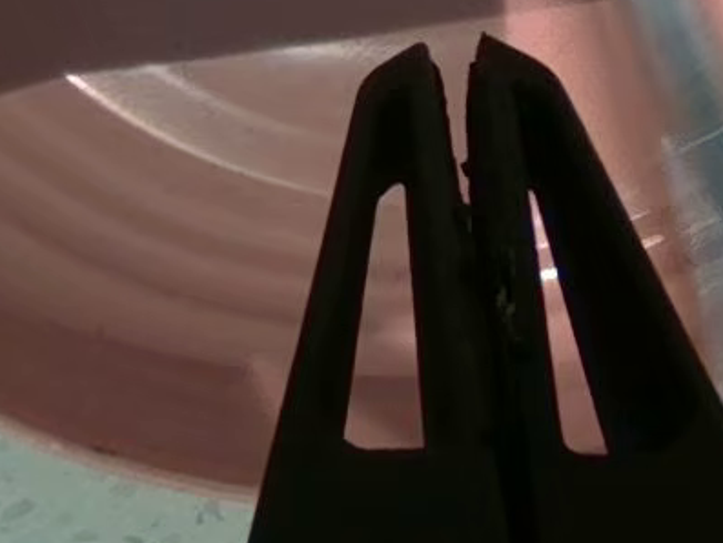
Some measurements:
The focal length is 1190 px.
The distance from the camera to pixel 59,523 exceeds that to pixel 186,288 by 3.1 cm.
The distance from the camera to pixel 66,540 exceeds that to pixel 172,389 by 3.7 cm.
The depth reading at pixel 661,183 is 16.5 cm.
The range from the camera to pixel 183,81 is 14.5 cm.
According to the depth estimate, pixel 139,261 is 15.1 cm from the camera.
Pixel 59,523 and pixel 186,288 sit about 5.3 cm from each other.
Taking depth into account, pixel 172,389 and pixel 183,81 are 3.8 cm apart.
